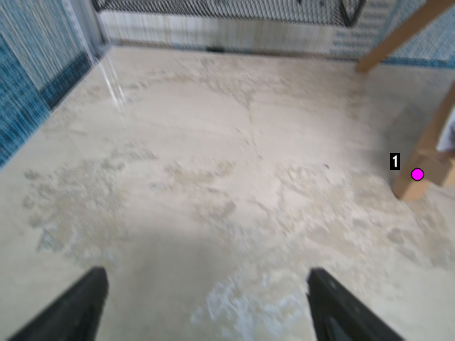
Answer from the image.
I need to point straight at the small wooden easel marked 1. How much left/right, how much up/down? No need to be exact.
Right by 17 cm, up by 0 cm.
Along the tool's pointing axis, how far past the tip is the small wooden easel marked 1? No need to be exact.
8 cm.
